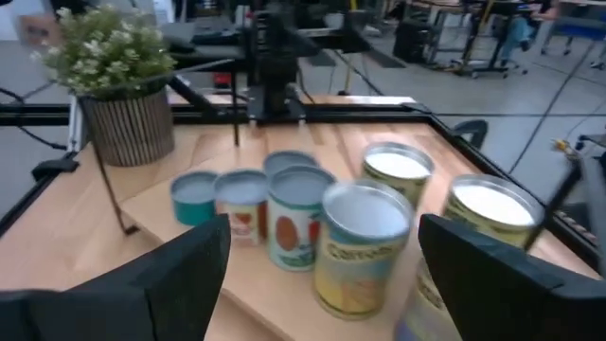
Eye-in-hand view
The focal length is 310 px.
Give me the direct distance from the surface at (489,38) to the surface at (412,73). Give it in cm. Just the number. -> 118.0
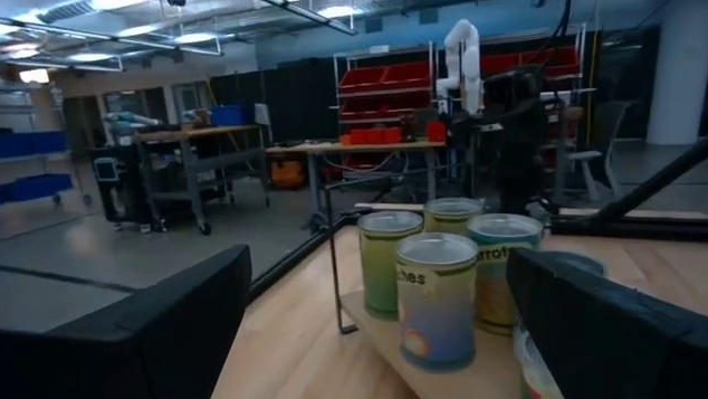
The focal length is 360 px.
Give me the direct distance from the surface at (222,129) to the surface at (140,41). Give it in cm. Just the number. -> 268.9
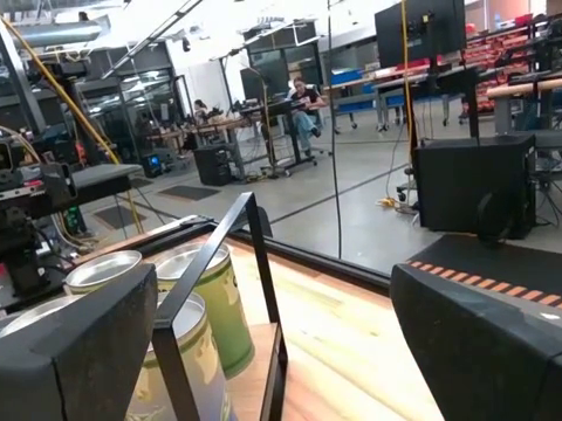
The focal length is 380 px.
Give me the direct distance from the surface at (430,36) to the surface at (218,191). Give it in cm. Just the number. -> 283.1
